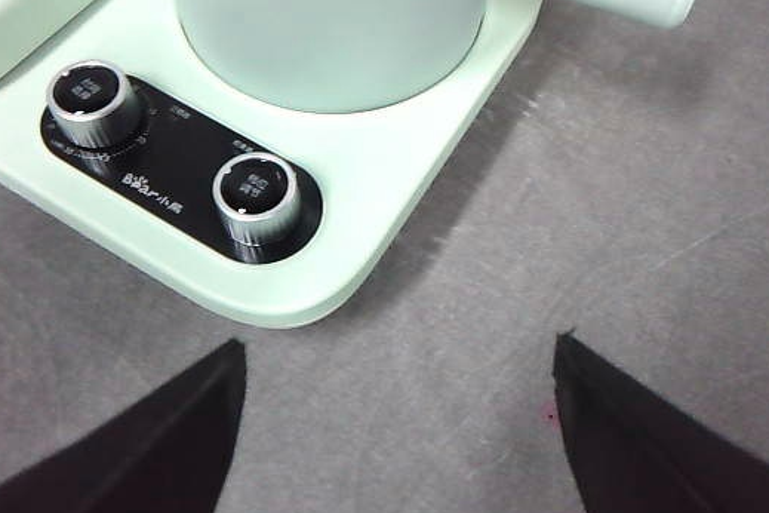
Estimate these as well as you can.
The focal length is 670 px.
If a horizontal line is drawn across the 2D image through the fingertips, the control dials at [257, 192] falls above it.
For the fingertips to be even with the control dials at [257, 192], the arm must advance 5.6 inches.
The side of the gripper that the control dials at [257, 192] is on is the left.
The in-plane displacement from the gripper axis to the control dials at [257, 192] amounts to 2.2 inches left and 0.8 inches down.
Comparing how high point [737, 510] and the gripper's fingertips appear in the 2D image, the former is lower.
